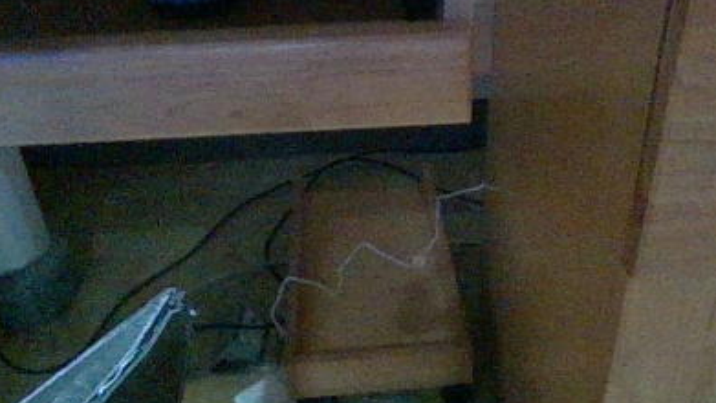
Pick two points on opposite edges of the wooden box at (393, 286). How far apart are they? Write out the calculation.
Real span ≈ 24.8 cm
Endpoints: (288, 295), (455, 282)
Apparent span = √((455 - 288)² + (295 - 282)²) = 168 px
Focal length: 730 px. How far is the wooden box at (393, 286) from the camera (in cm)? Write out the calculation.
Depth = focal length × real span / apparent span = 730 × 24.8 / 168 = 107.8 cm
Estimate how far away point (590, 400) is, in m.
0.53
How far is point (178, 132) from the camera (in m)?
0.35
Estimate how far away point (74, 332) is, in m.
1.17
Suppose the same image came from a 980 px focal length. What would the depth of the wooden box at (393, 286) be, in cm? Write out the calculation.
Depth = focal length × real span / apparent span = 980 × 24.8 / 168 = 144.7 cm
